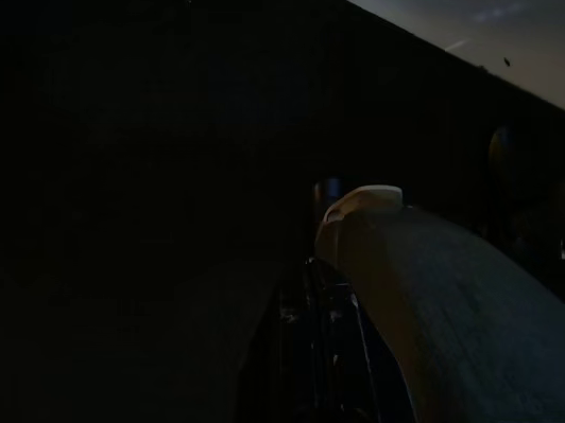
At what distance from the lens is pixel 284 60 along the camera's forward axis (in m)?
0.593

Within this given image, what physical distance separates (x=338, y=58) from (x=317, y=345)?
573 millimetres

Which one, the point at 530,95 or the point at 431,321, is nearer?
the point at 431,321

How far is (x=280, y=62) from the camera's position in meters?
0.594

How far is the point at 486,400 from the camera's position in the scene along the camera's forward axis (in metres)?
0.097

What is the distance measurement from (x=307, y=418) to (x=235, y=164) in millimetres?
566

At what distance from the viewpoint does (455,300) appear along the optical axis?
0.409 ft

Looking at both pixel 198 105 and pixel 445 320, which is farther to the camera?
pixel 198 105

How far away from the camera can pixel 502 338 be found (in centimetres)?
11.3

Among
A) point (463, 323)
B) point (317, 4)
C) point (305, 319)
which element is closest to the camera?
point (305, 319)

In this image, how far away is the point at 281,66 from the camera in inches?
23.41

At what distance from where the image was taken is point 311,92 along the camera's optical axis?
60.1 cm

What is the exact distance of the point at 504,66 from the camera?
0.612m

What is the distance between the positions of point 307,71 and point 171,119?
203 millimetres

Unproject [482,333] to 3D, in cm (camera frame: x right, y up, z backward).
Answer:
(5.4, -3.3, -11.4)

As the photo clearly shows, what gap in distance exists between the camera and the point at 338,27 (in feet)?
1.921

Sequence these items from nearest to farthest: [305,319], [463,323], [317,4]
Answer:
1. [305,319]
2. [463,323]
3. [317,4]

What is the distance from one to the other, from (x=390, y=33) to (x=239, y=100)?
0.749 ft

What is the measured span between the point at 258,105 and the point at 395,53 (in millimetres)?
203

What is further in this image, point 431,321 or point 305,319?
point 431,321

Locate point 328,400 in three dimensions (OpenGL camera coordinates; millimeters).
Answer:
(7, -31, -68)

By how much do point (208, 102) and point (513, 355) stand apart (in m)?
0.551

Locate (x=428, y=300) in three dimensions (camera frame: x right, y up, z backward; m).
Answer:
(0.043, -0.026, -0.124)
